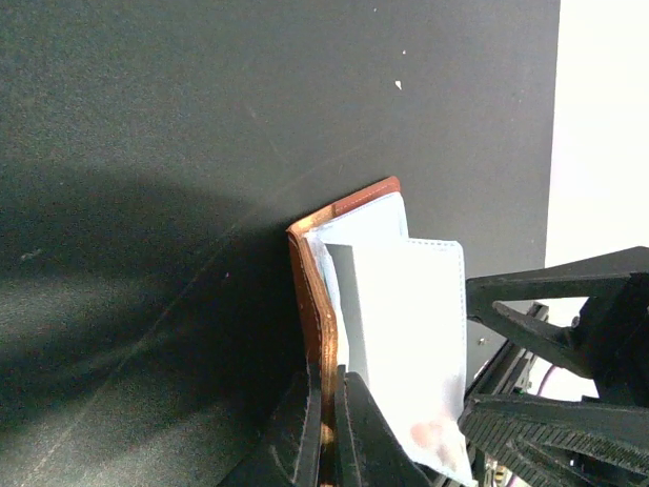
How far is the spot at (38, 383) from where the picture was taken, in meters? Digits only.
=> 0.087
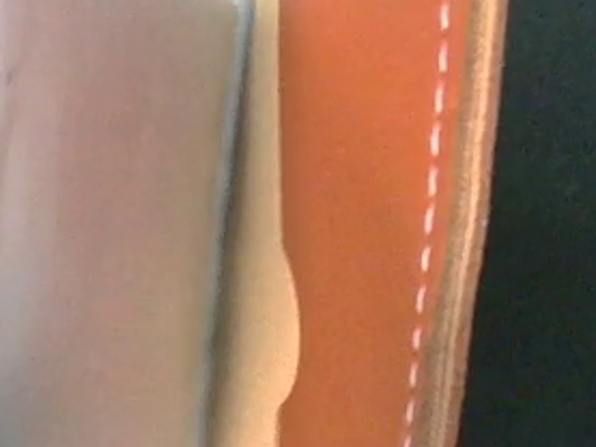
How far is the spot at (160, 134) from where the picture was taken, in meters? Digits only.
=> 0.117
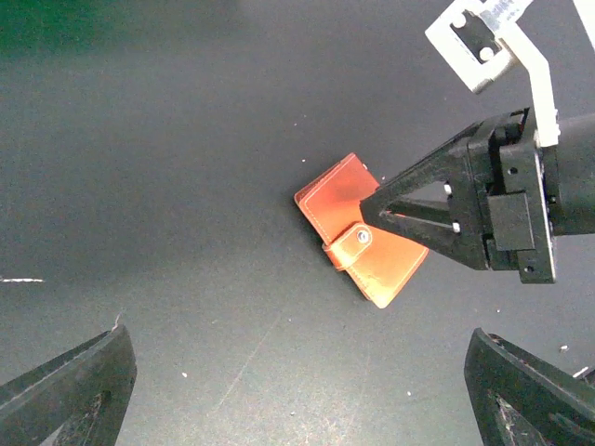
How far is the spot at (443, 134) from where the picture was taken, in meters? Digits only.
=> 0.373
